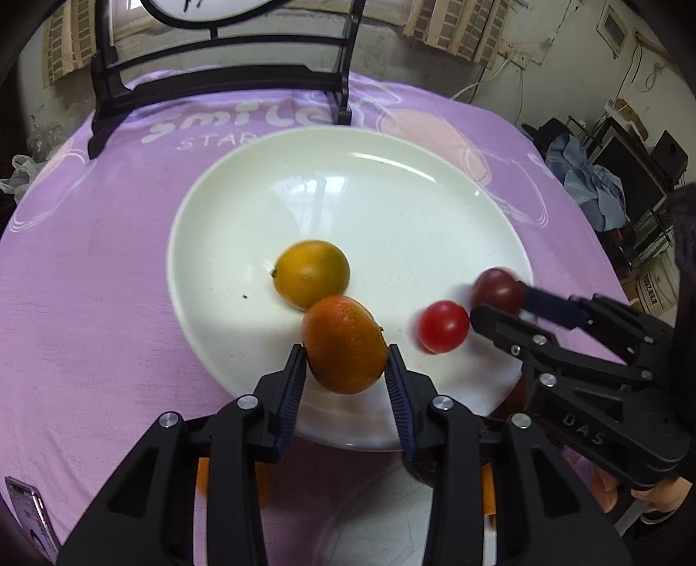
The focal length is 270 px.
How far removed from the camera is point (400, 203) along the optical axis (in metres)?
0.219

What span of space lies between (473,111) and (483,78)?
660 mm

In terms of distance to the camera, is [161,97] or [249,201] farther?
[161,97]

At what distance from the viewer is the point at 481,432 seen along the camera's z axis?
0.065m

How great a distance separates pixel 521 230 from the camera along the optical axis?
0.246 m

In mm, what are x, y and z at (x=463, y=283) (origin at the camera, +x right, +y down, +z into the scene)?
(90, -3, 189)

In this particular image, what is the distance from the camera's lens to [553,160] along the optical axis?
0.717m

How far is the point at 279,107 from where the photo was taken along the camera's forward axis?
278 millimetres

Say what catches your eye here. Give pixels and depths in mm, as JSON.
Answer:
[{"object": "small tomato", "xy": [444, 327], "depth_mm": 138}, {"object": "orange", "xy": [345, 344], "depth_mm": 97}, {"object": "yellow-green citrus", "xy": [311, 272], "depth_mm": 130}, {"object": "plate", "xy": [392, 196], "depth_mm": 221}]

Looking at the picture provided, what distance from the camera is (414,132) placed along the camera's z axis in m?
0.297

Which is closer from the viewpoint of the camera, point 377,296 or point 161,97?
point 377,296

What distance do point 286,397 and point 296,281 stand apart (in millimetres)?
62

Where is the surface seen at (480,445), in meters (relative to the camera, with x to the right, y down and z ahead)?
(0.040, 0.046, 0.061)

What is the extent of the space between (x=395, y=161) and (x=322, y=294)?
0.167 metres

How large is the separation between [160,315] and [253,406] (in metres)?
0.111

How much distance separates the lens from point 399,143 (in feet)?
0.747

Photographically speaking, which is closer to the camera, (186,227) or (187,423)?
(187,423)

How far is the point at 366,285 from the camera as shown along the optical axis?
173 mm
